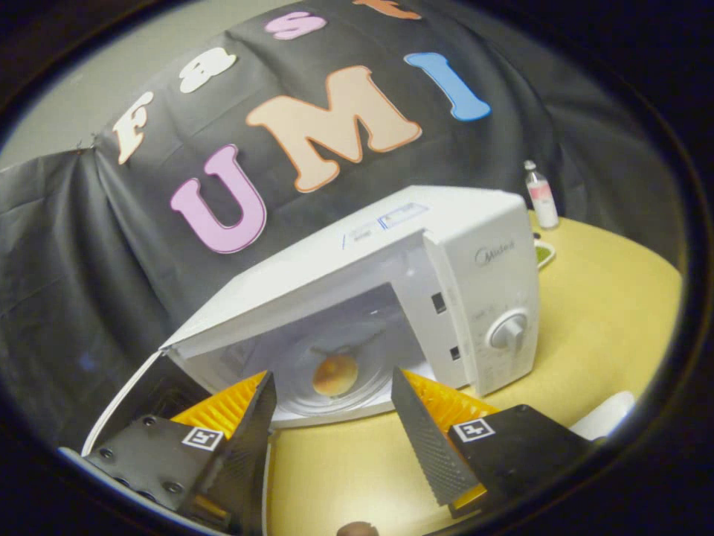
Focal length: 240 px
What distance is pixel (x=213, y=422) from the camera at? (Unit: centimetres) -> 7.0 centimetres
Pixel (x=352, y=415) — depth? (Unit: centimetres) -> 27.4 centimetres
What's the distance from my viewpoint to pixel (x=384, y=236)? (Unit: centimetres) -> 20.2 centimetres
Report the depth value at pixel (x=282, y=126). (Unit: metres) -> 0.494 metres
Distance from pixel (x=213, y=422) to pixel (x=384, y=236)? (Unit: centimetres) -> 19.1 centimetres
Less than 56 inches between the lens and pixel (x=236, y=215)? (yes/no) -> yes
